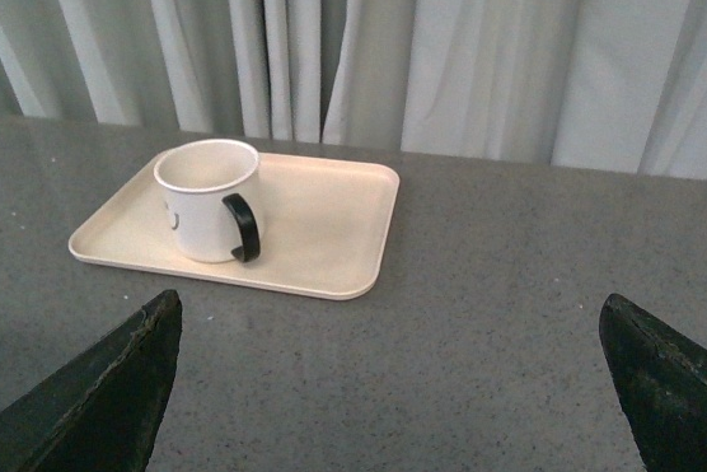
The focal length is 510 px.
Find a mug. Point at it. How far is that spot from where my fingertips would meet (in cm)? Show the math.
Where the fingertips would meet: at (389, 308), depth ≈ 10.0 cm
Mug: at (210, 176), depth ≈ 50.6 cm
Ahead = object depth - fingertip depth = 50.6 - 10.0 = 40.6 cm
Right of the fingertips ≈ -14.7 cm
Down from the fingertips ≈ -4.1 cm
Straight-line distance = sqrt(ahead^2 + right^2 + down^2) = sqrt(40.6^2 + (-14.7)^2 + (-4.1)^2) = 43.4 cm
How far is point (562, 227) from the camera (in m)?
0.533
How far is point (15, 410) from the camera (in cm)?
6.6
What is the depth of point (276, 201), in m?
0.573
